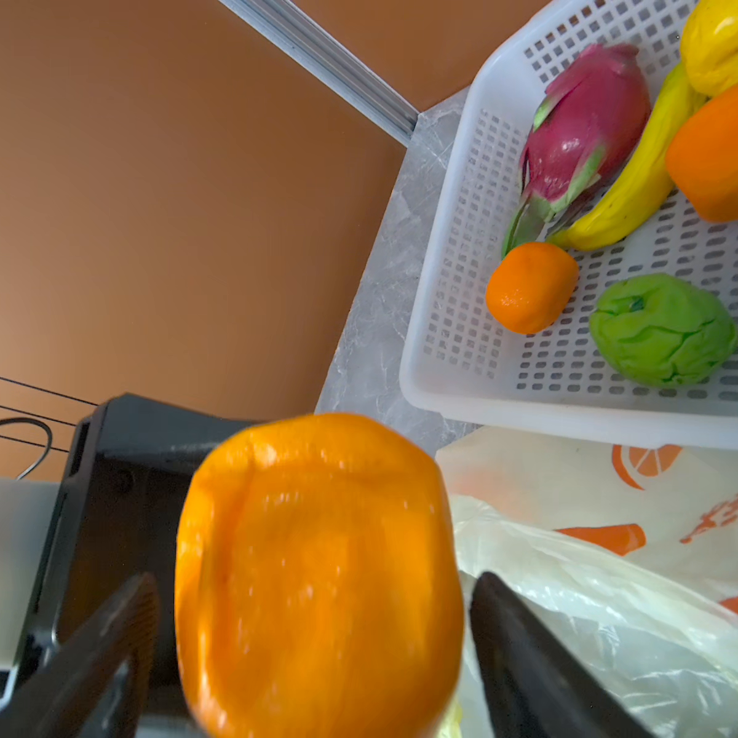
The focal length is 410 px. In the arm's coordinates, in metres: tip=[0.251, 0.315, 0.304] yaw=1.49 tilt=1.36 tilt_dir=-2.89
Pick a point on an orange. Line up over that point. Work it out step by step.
Orange: at (319, 608)
Spot straight below the gripper: (306, 593)
Offset right in the picture ≈ 0.013 m
Offset up in the picture ≈ -0.005 m
Picture right, in the arm's axes = (cos(yaw), sin(yaw)) = (cos(1.49), sin(1.49)) = (0.081, 0.997)
Picture up, in the arm's axes = (-sin(yaw), cos(yaw)) = (-0.997, 0.081)
Move = offset right × picture right + offset up × picture up = 0.013 × (0.081, 0.997) + (-0.005) × (-0.997, 0.081) = (0.006, 0.013) m
Goal = tip + move = (0.251, 0.315) + (0.006, 0.013) = (0.257, 0.328) m
Length of the move = √(0.006² + 0.013²) = 0.014 m
Lined up already (within 0.02 m)? 0.014 < 0.02, so yes
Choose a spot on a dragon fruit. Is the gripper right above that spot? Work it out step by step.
Dragon fruit: at (593, 111)
Spot straight below the gripper: (306, 593)
Offset right in the picture ≈ 0.105 m
Offset up in the picture ≈ 0.324 m
Picture right, in the arm's axes = (cos(yaw), sin(yaw)) = (cos(1.49), sin(1.49)) = (0.081, 0.997)
Picture up, in the arm's axes = (-sin(yaw), cos(yaw)) = (-0.997, 0.081)
Move = offset right × picture right + offset up × picture up = 0.105 × (0.081, 0.997) + 0.324 × (-0.997, 0.081) = (-0.315, 0.131) m
Goal = tip + move = (0.251, 0.315) + (-0.315, 0.131) = (-0.064, 0.446) m
Length of the move = √((-0.315)² + 0.131²) = 0.341 m
Lined up (within 0.02 m)? 0.341 ≥ 0.02, so no
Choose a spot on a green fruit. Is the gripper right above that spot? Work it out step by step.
Green fruit: at (663, 326)
Spot straight below the gripper: (306, 593)
Offset right in the picture ≈ 0.058 m
Offset up in the picture ≈ 0.148 m
Picture right, in the arm's axes = (cos(yaw), sin(yaw)) = (cos(1.49), sin(1.49)) = (0.081, 0.997)
Picture up, in the arm's axes = (-sin(yaw), cos(yaw)) = (-0.997, 0.081)
Move = offset right × picture right + offset up × picture up = 0.058 × (0.081, 0.997) + 0.148 × (-0.997, 0.081) = (-0.143, 0.070) m
Goal = tip + move = (0.251, 0.315) + (-0.143, 0.070) = (0.108, 0.385) m
Length of the move = √((-0.143)² + 0.070²) = 0.159 m
Lined up (within 0.02 m)? 0.159 ≥ 0.02, so no
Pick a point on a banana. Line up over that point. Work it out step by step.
Banana: at (642, 186)
Spot straight below the gripper: (306, 593)
Offset right in the picture ≈ 0.096 m
Offset up in the picture ≈ 0.273 m
Picture right, in the arm's axes = (cos(yaw), sin(yaw)) = (cos(1.49), sin(1.49)) = (0.081, 0.997)
Picture up, in the arm's axes = (-sin(yaw), cos(yaw)) = (-0.997, 0.081)
Move = offset right × picture right + offset up × picture up = 0.096 × (0.081, 0.997) + 0.273 × (-0.997, 0.081) = (-0.264, 0.118) m
Goal = tip + move = (0.251, 0.315) + (-0.264, 0.118) = (-0.013, 0.433) m
Length of the move = √((-0.264)² + 0.118²) = 0.289 m
Lined up already (within 0.02 m)? 0.289 ≥ 0.02, so no
